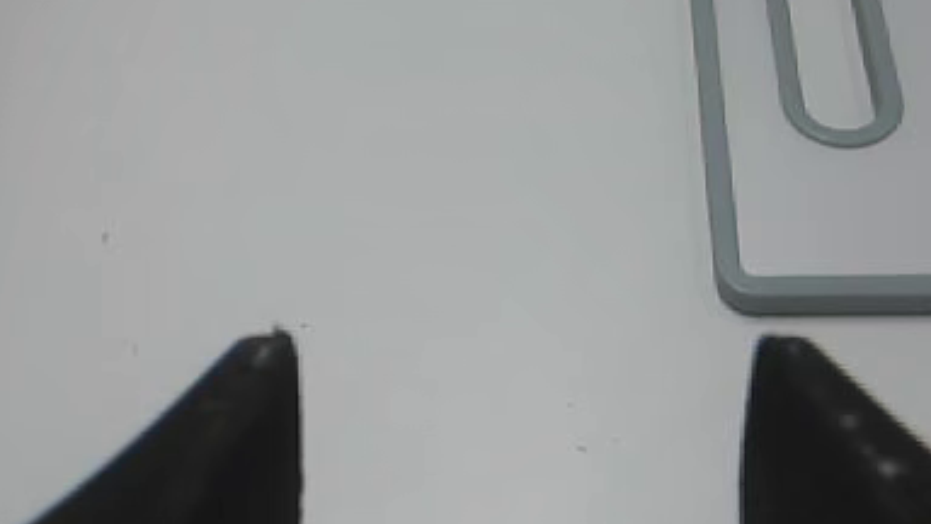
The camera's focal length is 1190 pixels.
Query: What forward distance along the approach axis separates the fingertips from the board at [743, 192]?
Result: The board at [743, 192]: 26.3 centimeters.
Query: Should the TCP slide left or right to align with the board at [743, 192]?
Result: Confirmed: right.
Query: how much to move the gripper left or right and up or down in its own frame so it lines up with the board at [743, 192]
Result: You'd move 7.9 centimeters to the right and 9.5 centimeters down.
